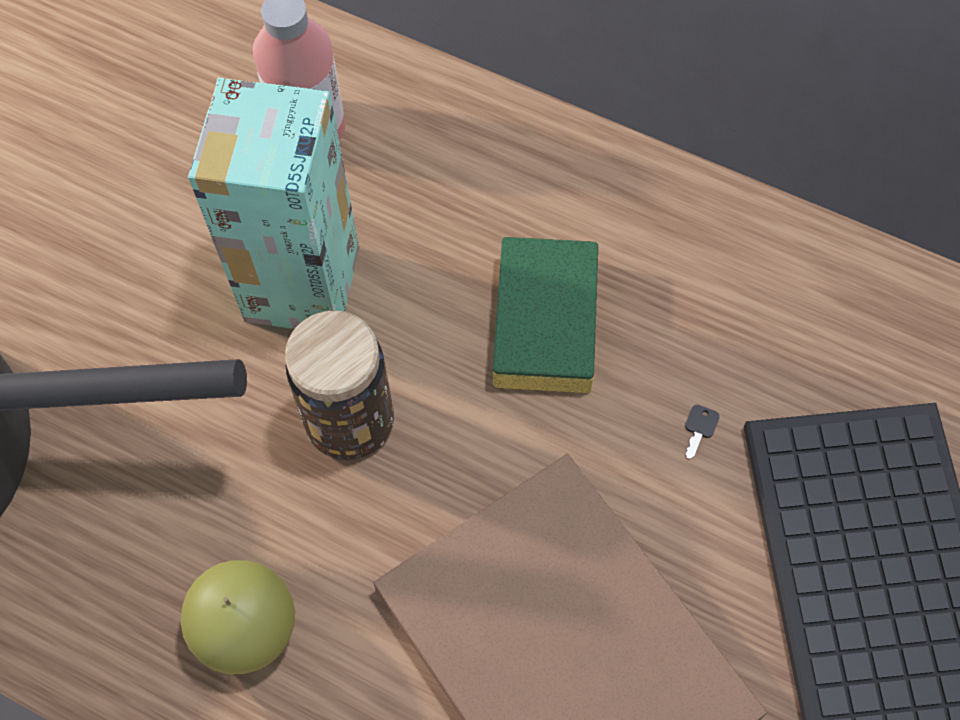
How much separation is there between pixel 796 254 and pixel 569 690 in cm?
36.1

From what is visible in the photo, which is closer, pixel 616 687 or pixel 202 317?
pixel 616 687

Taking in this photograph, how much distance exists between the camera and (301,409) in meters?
0.824

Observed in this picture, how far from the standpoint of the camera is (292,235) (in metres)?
0.802

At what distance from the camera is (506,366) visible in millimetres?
879

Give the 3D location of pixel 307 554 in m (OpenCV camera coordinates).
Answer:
(-0.113, 0.127, 0.856)

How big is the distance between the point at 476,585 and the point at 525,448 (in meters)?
0.108

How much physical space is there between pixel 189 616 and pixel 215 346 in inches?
8.38

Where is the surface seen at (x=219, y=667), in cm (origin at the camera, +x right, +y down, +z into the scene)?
(-15.6, 18.5, 78.6)

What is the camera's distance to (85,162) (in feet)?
3.239

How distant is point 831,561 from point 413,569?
0.266 metres

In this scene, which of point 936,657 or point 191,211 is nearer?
point 936,657

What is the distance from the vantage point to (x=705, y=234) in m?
0.954

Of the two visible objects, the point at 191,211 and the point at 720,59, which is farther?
the point at 720,59

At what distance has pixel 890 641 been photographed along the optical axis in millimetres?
810

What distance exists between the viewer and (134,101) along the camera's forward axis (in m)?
1.010

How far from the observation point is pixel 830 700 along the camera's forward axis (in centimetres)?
79.6
